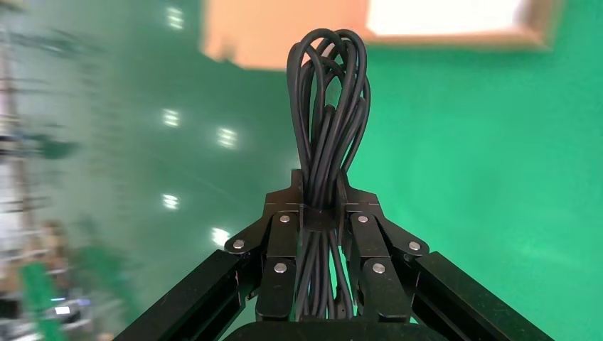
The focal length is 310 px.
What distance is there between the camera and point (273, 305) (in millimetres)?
82

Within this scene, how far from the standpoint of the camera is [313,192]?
0.507ft
